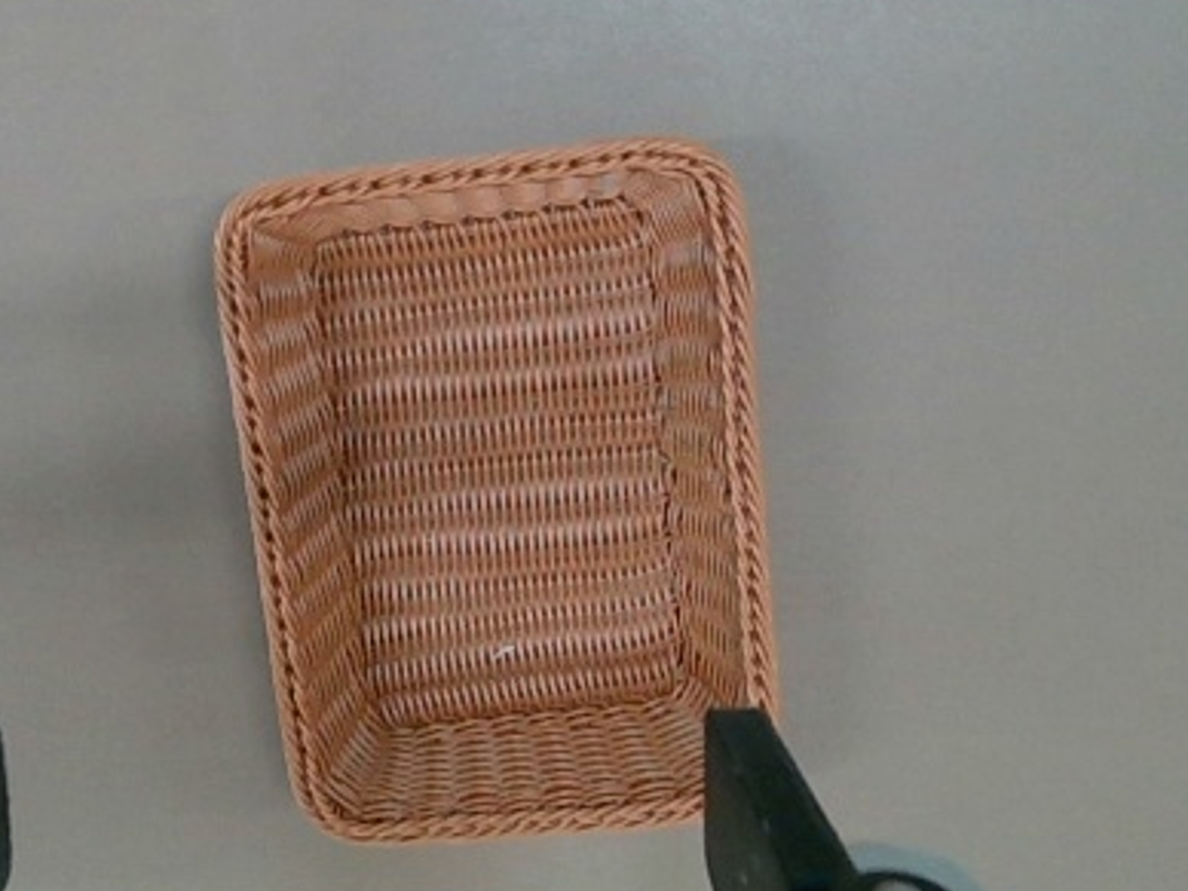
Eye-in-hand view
Find the distance between the reddish-brown wicker basket at [494, 356] and the camera. I need it in inches. Tell me briefly. Looks like 24 in.
Teleop here, how wide is the reddish-brown wicker basket at [494, 356] so I can set the jaws? I need it in inches. Tell me briefly. Close to 9 in.
